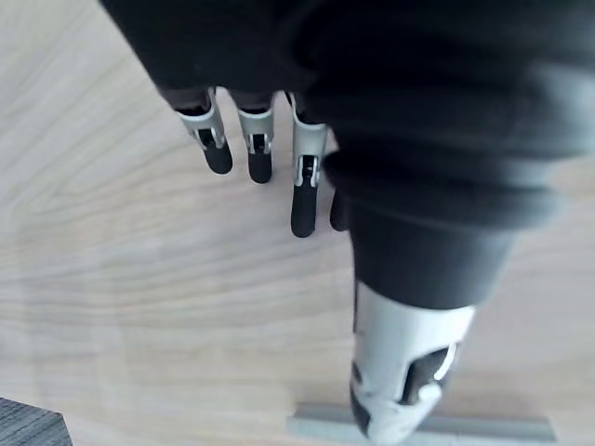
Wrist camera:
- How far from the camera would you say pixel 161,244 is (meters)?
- Maybe 0.275 meters.
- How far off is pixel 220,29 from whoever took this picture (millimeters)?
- Roughly 67 millimeters from the viewpoint.
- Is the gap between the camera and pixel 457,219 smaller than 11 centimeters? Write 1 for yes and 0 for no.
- 1
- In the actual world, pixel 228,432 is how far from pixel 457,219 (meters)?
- Roughly 0.308 meters.
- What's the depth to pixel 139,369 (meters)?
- 0.309 meters from the camera.
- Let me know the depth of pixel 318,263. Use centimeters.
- Estimated at 20.7 centimeters.
